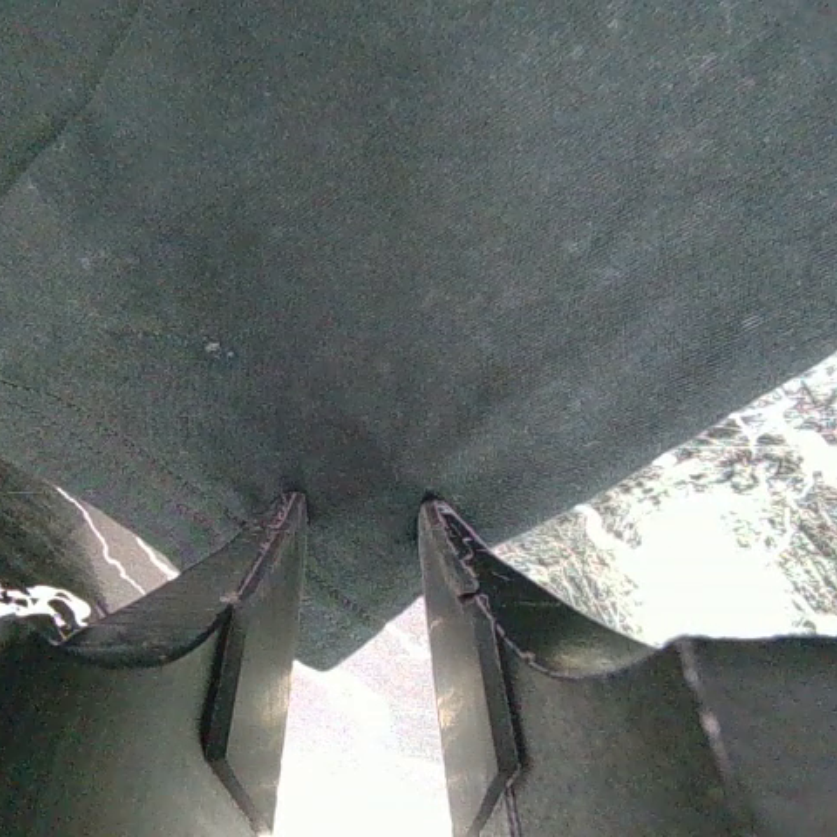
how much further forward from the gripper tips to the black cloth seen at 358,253 ~0.7 in
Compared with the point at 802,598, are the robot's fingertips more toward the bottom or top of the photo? top
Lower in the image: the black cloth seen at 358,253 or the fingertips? the fingertips
